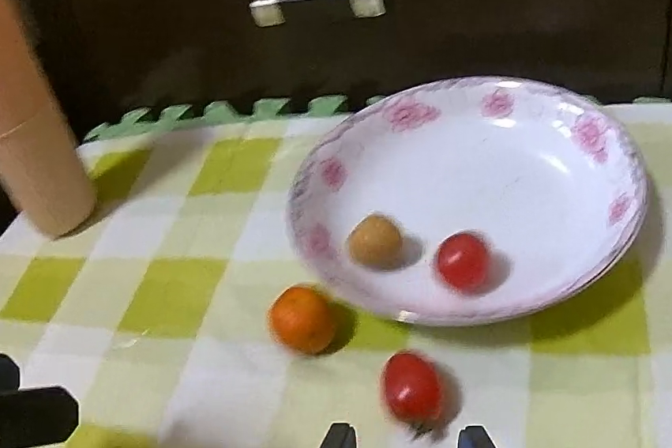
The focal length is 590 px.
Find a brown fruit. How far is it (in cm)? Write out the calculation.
Position in the image: (373, 242)
Edge pixels: (348, 237), (404, 247)
Span in pixels = √((404 − 348)² + (247 − 237)²) = 57 px
Physical span ≈ 2.7 cm
Depth = focal length × physical span ÷ span in pixels = 590 × 2.7 ÷ 57 = 27.9 cm
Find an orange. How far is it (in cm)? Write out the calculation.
Position in the image: (303, 318)
Edge pixels: (275, 299), (331, 341)
Span in pixels = √((331 − 275)² + (341 − 299)²) = 70 px
Physical span ≈ 3.3 cm
Depth = focal length × physical span ÷ span in pixels = 590 × 3.3 ÷ 70 = 27.8 cm
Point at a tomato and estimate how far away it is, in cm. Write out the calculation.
Position in the image: (412, 384)
Edge pixels: (412, 352), (412, 424)
Span in pixels = 424 − 352 = 72 px
Physical span ≈ 3.0 cm
Depth = focal length × physical span ÷ span in pixels = 590 × 3.0 ÷ 72 = 24.6 cm
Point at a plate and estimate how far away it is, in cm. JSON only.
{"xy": [557, 166], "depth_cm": 31.8}
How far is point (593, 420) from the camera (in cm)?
23.4
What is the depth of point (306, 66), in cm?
40.2
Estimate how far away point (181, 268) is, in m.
0.331
